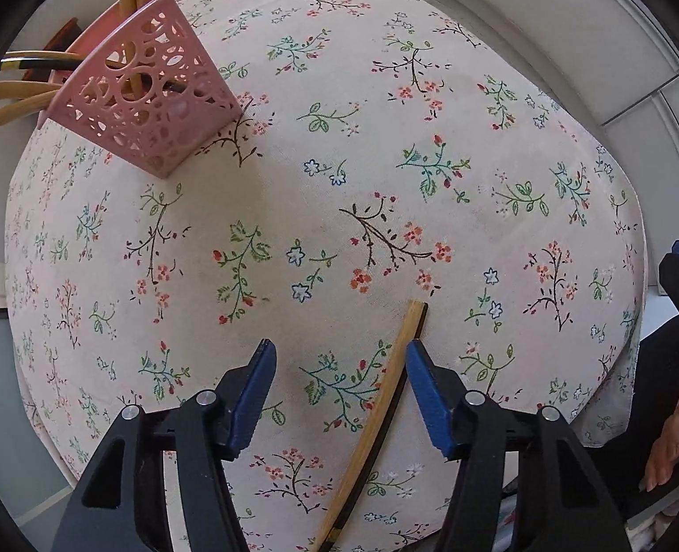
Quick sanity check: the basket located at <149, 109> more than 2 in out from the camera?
Yes
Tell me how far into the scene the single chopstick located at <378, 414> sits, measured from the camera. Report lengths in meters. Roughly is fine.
The single chopstick located at <378, 414> sits about 0.13 m away.
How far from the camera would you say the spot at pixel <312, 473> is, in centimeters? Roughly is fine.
That's 13 cm.
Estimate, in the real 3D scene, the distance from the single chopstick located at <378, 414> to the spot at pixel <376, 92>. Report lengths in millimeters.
About 184 mm, straight-line.
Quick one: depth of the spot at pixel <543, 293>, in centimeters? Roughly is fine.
Around 13 cm.
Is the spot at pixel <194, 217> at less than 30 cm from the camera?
Yes
